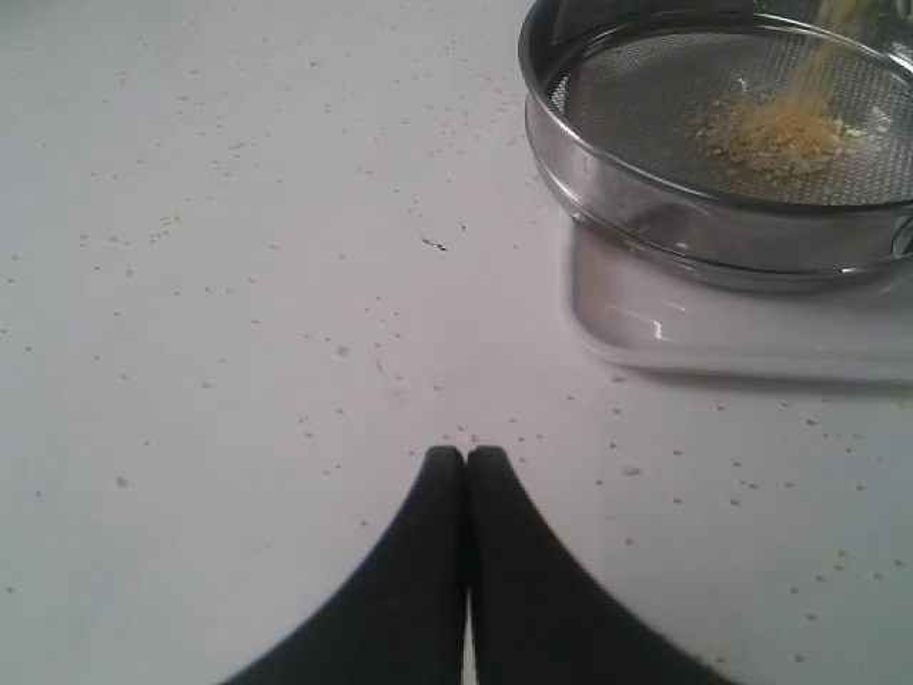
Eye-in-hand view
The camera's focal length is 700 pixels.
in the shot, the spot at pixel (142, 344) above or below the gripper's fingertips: above
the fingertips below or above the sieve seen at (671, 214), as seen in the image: below
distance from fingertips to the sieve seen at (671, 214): 7 inches
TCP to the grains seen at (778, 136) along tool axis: 8 inches
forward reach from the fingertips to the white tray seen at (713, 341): 6 inches
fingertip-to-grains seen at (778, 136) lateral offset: right 5 inches
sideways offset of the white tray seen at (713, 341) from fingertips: right 4 inches
